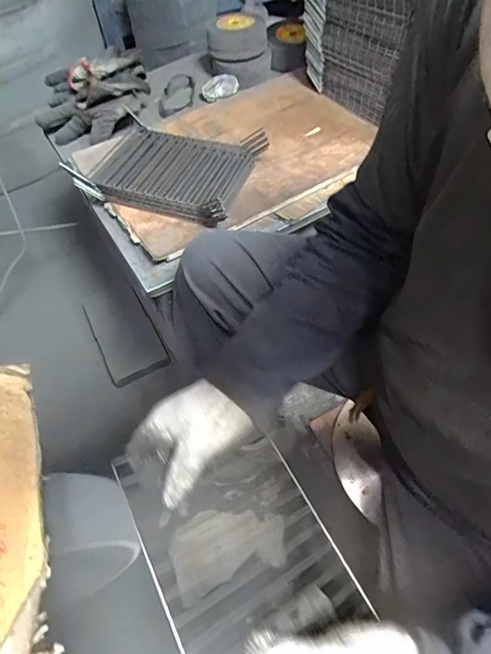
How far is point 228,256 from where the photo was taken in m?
0.547

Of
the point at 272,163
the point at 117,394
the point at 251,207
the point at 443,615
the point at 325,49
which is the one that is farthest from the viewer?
the point at 117,394

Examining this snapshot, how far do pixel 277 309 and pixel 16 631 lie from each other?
313mm

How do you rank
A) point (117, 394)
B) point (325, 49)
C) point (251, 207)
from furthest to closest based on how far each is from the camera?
point (117, 394) > point (325, 49) > point (251, 207)

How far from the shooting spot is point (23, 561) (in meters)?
0.201

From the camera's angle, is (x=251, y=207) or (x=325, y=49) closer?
(x=251, y=207)

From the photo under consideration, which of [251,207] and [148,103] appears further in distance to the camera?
[148,103]

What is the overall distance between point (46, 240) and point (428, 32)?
44.74 inches

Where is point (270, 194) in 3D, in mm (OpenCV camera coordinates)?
(45, -246, 742)

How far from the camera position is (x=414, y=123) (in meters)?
0.320

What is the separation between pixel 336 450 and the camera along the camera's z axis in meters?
0.928

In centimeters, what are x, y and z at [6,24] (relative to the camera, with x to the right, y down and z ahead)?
(-72.8, -92.2, 121.0)

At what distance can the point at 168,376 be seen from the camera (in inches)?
42.44

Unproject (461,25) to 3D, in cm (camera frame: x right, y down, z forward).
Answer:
(13.8, -19.3, 25.8)

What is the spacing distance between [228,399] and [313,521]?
389 millimetres

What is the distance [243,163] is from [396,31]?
365mm

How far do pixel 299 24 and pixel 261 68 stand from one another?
0.532 ft

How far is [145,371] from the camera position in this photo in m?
1.069

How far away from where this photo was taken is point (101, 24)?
5.981 feet

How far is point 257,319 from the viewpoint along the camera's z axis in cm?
41.0

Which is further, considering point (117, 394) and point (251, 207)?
point (117, 394)

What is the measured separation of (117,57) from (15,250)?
728 mm

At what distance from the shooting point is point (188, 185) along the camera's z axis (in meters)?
0.690
